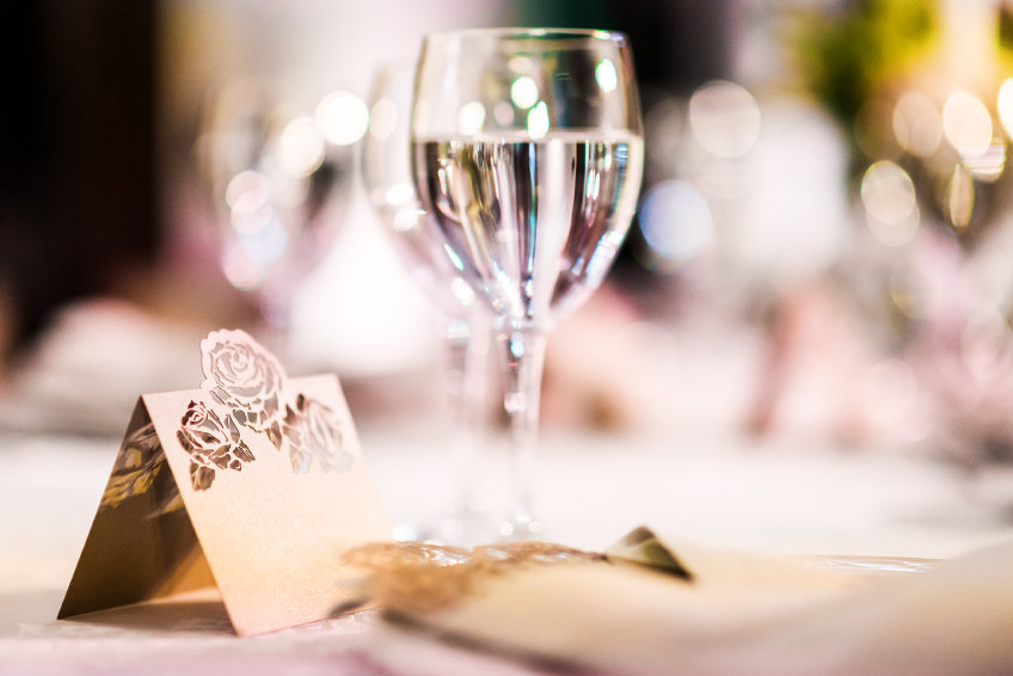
(1) How far is it from the blurred wine glass at [441, 292] over to the cream place card at [233, 496]?
Solution: roughly 22.2 cm
(2) Estimate the distance between the camera and the cream place card at [233, 496].
Solution: roughly 52.6 cm
(3) please estimate depth for the wine glass rim at [530, 34]
Solution: roughly 59.6 cm
(4) how far away is the wine glass stem at [523, 421] from the wine glass at [526, 190]
Solution: roughly 8.3 cm
(5) Which of the blurred wine glass at [441, 292] or the wine glass stem at [523, 421] is the shorter distance from the camera?
Solution: the wine glass stem
(6) What distance separates the wine glass at [526, 190] from the camera?
Solution: roughly 59.6 cm
